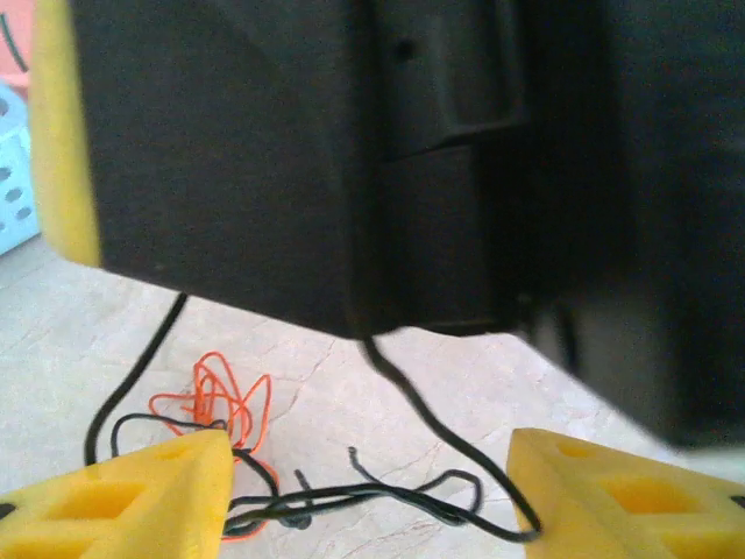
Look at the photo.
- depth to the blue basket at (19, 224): 24.3cm
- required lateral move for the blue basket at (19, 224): left
